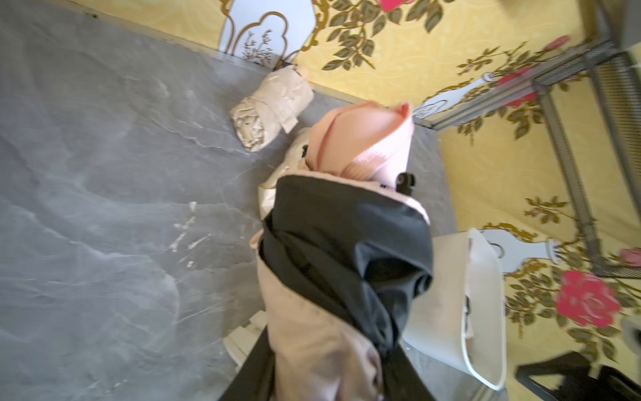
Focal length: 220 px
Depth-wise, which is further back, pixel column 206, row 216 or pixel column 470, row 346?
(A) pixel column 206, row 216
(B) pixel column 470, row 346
B

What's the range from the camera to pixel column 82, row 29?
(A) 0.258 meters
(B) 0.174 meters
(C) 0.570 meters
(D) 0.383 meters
A

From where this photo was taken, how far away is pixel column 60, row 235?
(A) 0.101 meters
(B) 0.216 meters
B

